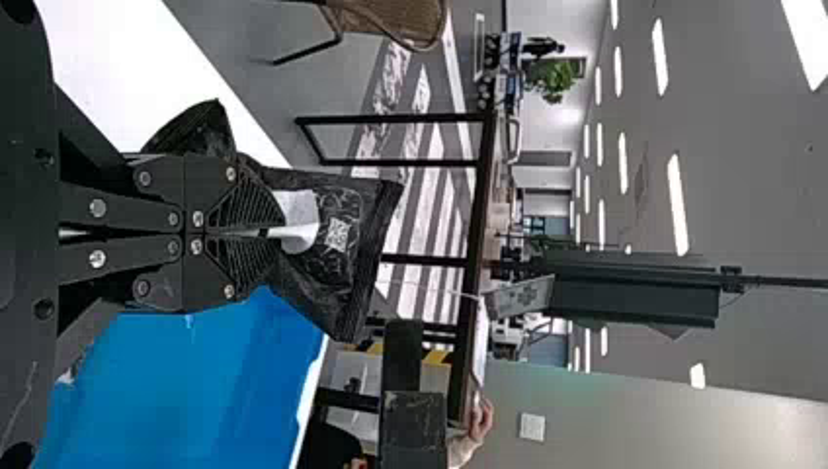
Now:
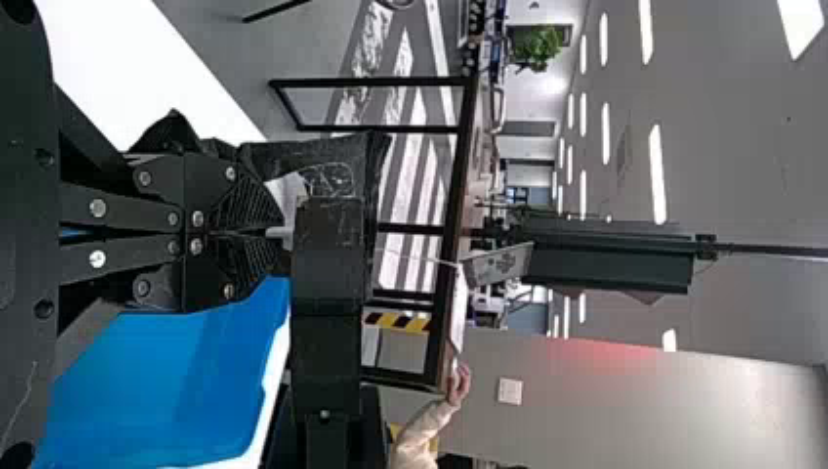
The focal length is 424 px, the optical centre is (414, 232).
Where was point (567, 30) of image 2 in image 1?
[581, 62]
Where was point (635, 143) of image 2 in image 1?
[654, 174]
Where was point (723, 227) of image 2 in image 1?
[748, 259]
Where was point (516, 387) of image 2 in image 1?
[538, 423]
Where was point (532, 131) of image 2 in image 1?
[547, 161]
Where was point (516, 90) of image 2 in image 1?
[531, 121]
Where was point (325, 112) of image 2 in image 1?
[346, 147]
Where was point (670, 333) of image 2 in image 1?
[698, 368]
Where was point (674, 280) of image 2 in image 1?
[700, 313]
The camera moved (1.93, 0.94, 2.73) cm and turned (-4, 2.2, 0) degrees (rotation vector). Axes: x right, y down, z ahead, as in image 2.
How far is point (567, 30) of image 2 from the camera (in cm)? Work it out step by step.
Same point in image 1: (581, 62)
Lens distortion: small
With the camera's turn undone = (581, 62) rotated by (4, -2.2, 0) degrees = (567, 29)
Disparity in y = 29 - 30 = -1 px, too small to triangulate
Depth ~ 839.5 cm
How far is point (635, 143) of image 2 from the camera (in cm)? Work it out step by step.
Same point in image 1: (654, 174)
Lens distortion: small
With the camera's turn undone = (654, 174) rotated by (4, -2.2, 0) degrees = (636, 145)
Disparity in y = 145 - 143 = 2 px, too small to triangulate
Depth ~ 563.8 cm
